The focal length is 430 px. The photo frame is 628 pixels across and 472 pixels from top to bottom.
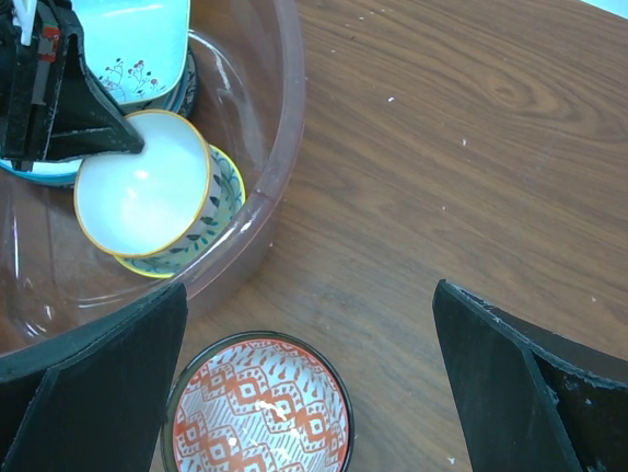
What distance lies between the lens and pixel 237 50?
1.461 ft

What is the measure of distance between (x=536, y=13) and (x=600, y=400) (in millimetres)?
531

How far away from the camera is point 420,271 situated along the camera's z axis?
15.12 inches

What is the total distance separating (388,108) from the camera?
439mm

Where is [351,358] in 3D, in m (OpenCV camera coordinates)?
(0.032, 0.103, 0.361)

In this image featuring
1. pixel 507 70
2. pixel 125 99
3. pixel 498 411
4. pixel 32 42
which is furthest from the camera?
pixel 507 70

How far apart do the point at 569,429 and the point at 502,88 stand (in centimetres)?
44.2

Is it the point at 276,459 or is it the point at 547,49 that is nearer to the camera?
the point at 276,459

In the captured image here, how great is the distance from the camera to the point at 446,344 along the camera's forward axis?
5.33 inches

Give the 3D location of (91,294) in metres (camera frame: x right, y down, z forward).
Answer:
(-0.201, 0.052, 0.385)

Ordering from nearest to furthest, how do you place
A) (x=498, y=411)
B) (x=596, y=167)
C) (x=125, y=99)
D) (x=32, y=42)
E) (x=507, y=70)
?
(x=498, y=411), (x=32, y=42), (x=125, y=99), (x=596, y=167), (x=507, y=70)

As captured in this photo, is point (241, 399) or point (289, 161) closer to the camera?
point (289, 161)

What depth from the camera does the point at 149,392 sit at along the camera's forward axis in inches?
4.55

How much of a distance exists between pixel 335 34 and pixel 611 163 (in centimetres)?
30.9

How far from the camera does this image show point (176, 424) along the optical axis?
0.944 feet

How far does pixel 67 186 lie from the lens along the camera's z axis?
39.0 cm

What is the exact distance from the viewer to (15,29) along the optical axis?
0.753ft

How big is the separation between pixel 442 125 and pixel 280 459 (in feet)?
1.103

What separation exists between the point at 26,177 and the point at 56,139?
0.363 ft

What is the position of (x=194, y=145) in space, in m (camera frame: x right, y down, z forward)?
(-0.092, -0.069, 0.329)

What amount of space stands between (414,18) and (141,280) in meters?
0.398

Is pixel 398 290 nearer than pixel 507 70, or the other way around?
pixel 398 290

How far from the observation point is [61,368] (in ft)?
0.250
